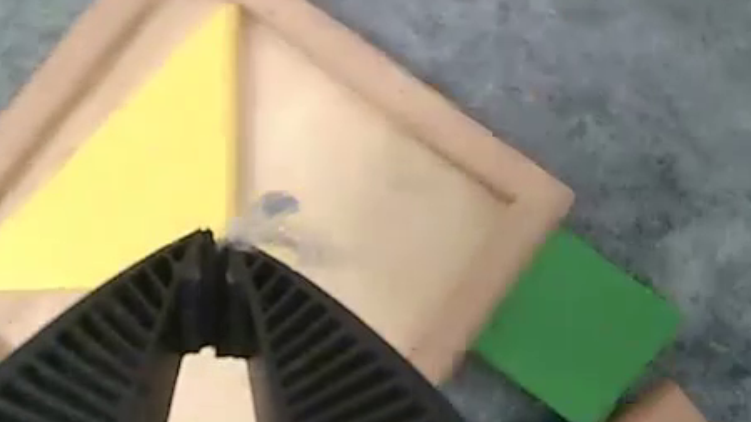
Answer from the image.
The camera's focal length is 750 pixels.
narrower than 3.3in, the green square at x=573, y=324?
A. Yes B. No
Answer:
A
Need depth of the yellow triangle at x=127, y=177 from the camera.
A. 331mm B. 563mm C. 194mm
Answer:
C
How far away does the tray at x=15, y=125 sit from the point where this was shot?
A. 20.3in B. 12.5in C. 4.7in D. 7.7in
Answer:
D
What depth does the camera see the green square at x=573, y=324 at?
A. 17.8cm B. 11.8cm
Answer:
A
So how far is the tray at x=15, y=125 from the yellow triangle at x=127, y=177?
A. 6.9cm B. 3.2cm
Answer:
B
